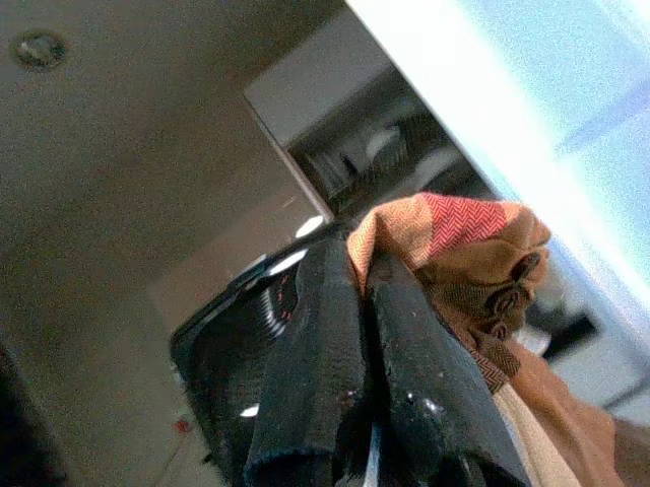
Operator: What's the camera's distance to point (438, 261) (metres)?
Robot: 0.102 metres
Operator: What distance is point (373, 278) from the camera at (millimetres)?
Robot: 79 millimetres
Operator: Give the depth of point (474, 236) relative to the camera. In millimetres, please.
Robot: 100 millimetres
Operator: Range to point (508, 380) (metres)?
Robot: 0.109 metres
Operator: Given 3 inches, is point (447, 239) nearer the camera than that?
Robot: nope
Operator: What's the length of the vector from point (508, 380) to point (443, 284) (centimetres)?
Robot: 3.2 centimetres
